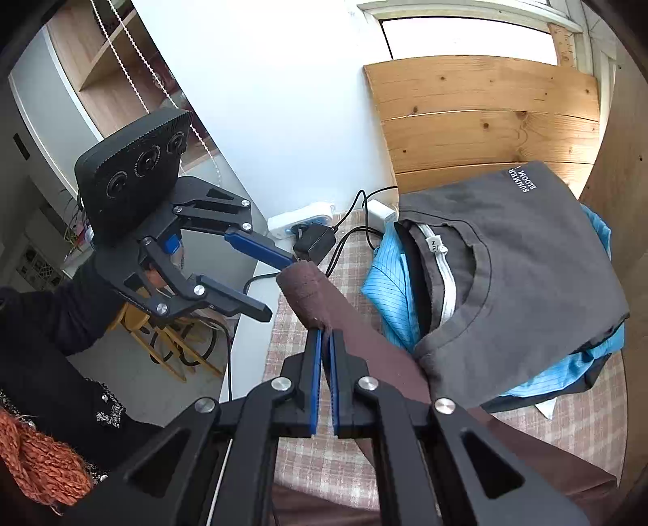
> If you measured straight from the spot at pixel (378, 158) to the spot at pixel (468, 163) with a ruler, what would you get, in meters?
about 0.153 meters
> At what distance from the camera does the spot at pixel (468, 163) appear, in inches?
about 12.7 inches
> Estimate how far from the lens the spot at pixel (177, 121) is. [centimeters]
about 10.2 centimeters
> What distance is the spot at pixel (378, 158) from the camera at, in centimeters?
about 38.5 centimeters
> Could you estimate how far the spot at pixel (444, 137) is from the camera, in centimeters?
about 30.7 centimeters
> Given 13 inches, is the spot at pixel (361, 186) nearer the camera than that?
no
